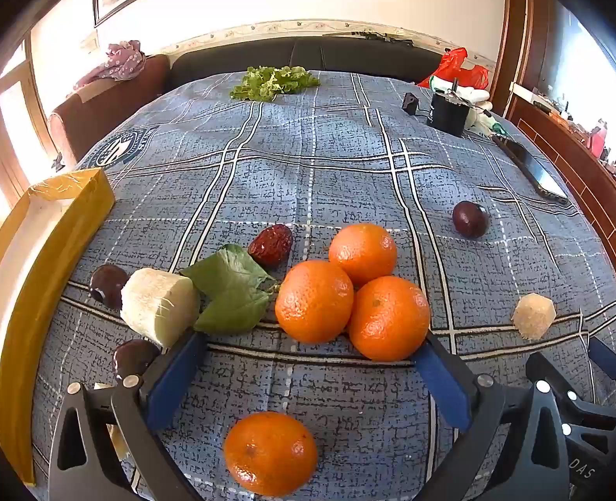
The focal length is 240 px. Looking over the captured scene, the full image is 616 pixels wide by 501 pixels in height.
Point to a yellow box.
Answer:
[56,238]

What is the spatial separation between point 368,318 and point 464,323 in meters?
0.07

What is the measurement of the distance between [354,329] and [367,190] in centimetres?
11.8

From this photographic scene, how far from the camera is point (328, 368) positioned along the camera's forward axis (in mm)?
101

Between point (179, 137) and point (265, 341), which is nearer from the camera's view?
point (265, 341)

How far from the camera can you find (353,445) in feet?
0.25

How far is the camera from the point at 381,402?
0.09m

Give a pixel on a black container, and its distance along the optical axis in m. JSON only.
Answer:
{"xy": [447, 110], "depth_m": 0.240}

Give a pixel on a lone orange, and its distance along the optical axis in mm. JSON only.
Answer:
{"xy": [271, 453], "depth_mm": 57}

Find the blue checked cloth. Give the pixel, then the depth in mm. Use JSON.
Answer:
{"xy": [310, 160], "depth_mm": 202}

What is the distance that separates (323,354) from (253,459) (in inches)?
2.33

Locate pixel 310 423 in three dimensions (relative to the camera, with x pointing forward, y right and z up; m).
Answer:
(0.085, 0.001, -0.075)

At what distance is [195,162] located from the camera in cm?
21.0

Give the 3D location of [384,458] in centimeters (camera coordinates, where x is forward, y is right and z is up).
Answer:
(7.1, 3.4, -9.1)

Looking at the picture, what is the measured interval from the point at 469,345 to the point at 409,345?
55 mm

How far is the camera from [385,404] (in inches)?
3.50

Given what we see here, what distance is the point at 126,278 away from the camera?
0.393 feet

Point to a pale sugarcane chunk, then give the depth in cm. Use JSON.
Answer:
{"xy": [160, 304], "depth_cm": 8.5}

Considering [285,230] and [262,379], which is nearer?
[262,379]

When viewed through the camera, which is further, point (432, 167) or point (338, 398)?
point (432, 167)

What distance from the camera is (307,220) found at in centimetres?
15.8

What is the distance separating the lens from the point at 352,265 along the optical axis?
0.357ft

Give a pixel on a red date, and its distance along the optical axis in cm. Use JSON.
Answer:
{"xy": [271, 245], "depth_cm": 12.7}
